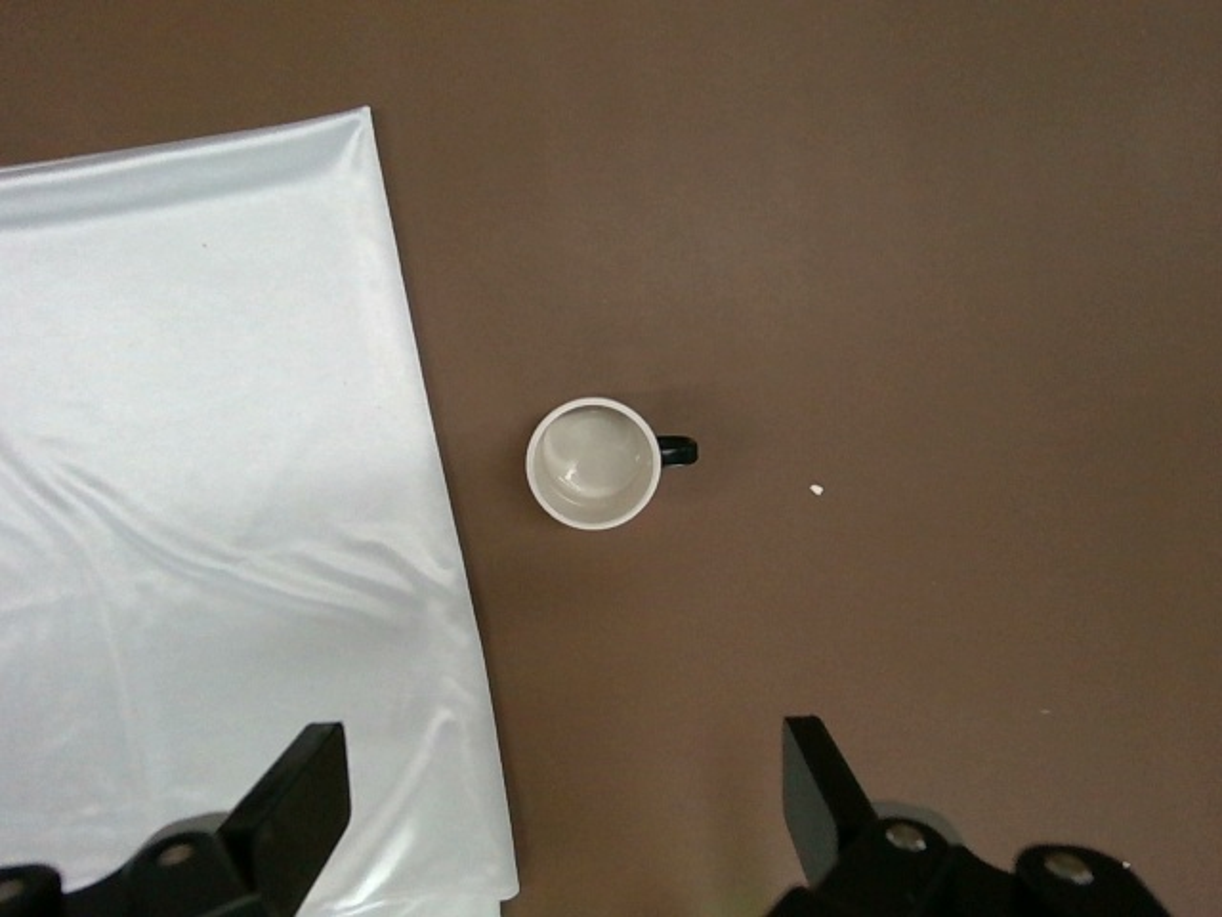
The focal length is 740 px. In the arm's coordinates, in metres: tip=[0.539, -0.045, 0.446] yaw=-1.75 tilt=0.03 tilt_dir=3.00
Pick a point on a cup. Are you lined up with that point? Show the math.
Cup: at (596, 459)
Where the gripper would land: (596, 454)
Error right in the picture ≈ 0.001 m
Error up in the picture ≈ -0.004 m
Picture right, in the arm's axes = (cos(yaw), sin(yaw)) = (cos(-1.75), sin(-1.75)) = (-0.178, -0.984)
Picture up, in the arm's axes = (-sin(yaw), cos(yaw)) = (0.984, -0.178)
Move = error right · picture right + error up · picture up = 0.001 · (-0.178, -0.984) + (-0.004) · (0.984, -0.178) = (-0.004, 0.000) m
New position = tip + move = (0.539, -0.045) + (-0.004, 0.000) = (0.535, -0.045) m
Distance to move = √((-0.004)² + 0.000²) = 0.004 m
Lined up (within 0.02 m)? 0.004 < 0.02, so yes
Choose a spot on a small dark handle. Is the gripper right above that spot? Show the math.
Small dark handle: at (680, 449)
Where the gripper would land: (596, 454)
Error right in the picture ≈ 0.064 m
Error up in the picture ≈ 0.011 m
Picture right, in the arm's axes = (cos(yaw), sin(yaw)) = (cos(-1.75), sin(-1.75)) = (-0.178, -0.984)
Picture up, in the arm's axes = (-sin(yaw), cos(yaw)) = (0.984, -0.178)
Move = error right · picture right + error up · picture up = 0.064 · (-0.178, -0.984) + 0.011 · (0.984, -0.178) = (-0.001, -0.065) m
New position = tip + move = (0.539, -0.045) + (-0.001, -0.065) = (0.538, -0.110) m
Distance to move = √((-0.001)² + (-0.065)²) = 0.065 m
Lined up (within 0.02 m)? 0.065 ≥ 0.02, so no
